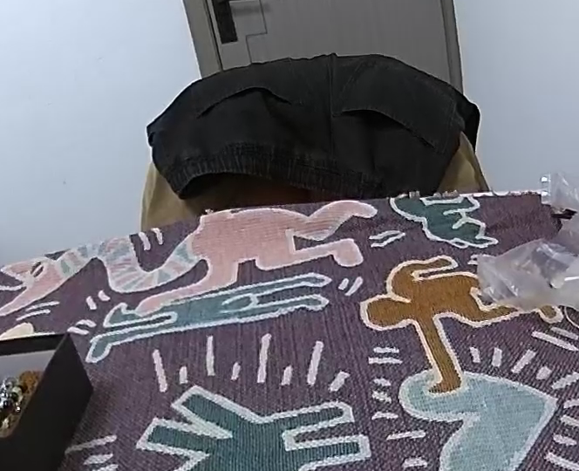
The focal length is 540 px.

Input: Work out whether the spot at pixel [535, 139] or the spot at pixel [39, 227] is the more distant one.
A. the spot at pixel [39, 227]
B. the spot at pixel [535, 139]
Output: A
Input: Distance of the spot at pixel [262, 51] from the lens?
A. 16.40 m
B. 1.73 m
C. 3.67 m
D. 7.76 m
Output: B
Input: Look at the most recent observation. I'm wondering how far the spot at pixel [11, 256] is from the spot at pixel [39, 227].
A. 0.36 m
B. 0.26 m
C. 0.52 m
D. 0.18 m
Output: D
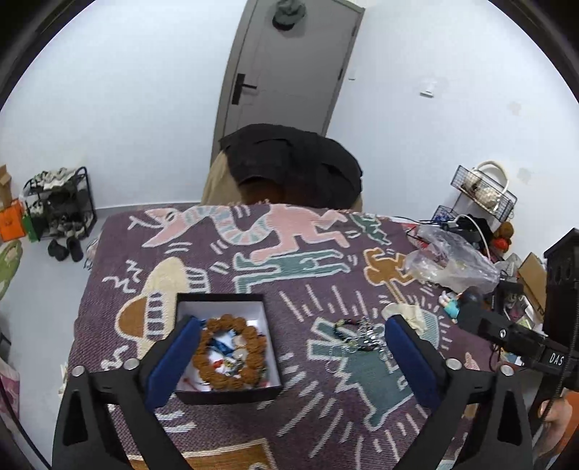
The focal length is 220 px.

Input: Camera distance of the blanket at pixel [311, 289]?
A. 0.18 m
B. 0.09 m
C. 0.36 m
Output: C
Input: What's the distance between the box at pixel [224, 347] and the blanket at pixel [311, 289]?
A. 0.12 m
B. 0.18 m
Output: B
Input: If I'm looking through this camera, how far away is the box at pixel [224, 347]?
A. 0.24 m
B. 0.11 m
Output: A
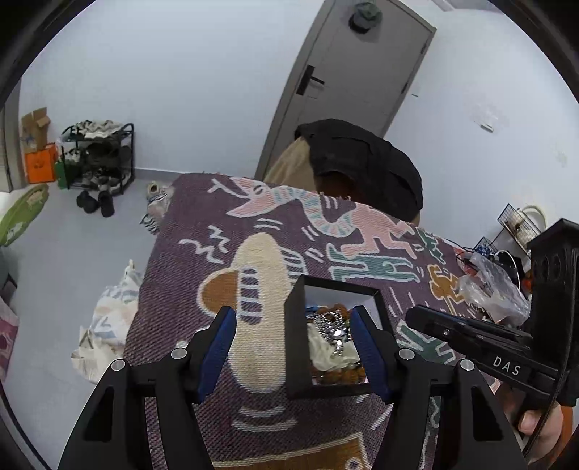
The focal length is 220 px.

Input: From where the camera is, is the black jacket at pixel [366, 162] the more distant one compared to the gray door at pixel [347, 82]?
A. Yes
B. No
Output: B
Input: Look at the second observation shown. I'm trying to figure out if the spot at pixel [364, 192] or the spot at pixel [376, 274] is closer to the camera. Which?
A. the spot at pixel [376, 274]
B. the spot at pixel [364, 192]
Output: A
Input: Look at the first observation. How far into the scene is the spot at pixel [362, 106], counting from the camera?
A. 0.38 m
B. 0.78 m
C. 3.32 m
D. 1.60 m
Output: B
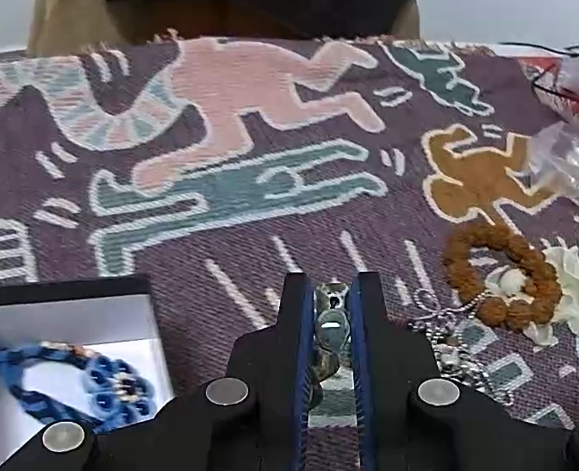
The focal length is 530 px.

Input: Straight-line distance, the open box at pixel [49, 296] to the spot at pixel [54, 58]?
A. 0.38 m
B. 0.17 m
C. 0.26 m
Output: C
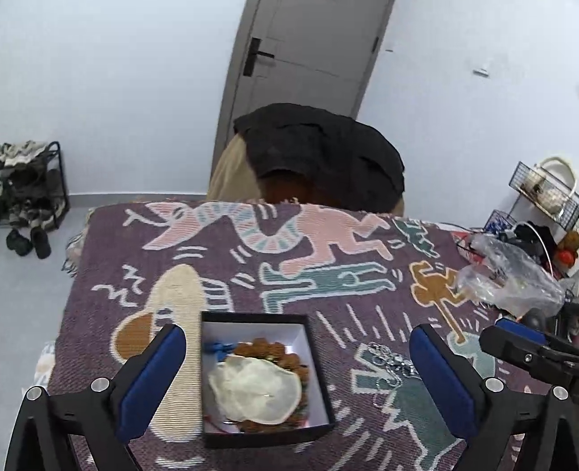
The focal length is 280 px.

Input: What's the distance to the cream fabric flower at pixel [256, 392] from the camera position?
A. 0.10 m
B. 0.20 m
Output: B
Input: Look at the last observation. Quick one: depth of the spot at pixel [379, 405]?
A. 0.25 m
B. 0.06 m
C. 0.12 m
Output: A
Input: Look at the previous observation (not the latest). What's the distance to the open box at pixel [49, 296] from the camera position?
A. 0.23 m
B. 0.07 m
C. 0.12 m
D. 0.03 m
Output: A
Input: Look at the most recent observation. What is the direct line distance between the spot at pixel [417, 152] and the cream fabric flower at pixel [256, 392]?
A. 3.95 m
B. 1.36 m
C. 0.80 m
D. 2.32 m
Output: B
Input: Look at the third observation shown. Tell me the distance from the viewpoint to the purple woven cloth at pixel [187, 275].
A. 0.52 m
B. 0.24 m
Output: B
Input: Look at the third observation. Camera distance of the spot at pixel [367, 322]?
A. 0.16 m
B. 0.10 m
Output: B
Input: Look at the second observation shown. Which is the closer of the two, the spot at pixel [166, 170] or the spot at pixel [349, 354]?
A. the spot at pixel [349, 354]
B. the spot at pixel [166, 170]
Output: A
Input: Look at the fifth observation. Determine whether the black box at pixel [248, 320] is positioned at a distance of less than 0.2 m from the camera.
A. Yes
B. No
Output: B
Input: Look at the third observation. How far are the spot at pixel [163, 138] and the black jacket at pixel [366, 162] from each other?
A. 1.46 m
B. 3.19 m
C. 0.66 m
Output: A
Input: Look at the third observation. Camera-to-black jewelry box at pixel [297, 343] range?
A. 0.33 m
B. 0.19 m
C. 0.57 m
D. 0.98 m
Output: B
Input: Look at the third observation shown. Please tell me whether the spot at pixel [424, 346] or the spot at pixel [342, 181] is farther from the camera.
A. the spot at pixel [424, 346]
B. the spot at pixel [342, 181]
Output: B
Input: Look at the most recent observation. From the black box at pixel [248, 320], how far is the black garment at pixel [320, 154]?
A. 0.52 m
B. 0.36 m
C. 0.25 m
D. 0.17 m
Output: A
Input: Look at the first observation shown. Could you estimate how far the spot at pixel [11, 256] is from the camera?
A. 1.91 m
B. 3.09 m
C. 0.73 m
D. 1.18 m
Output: A
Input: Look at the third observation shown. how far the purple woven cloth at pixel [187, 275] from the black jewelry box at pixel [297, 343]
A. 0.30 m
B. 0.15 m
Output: B
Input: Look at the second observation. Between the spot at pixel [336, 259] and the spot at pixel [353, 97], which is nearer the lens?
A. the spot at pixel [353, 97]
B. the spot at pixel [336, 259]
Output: B
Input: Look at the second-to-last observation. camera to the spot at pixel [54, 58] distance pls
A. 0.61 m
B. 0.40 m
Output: B
